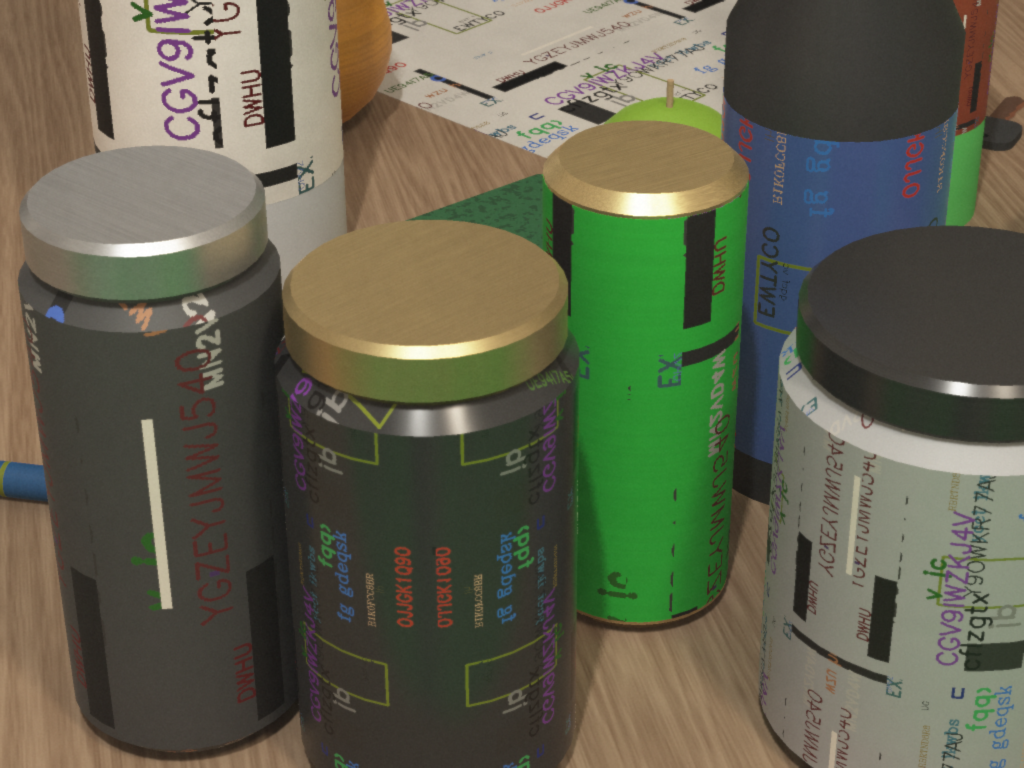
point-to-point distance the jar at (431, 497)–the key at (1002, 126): 47.7 cm
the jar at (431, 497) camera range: 48.6 cm
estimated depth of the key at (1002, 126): 89.0 cm
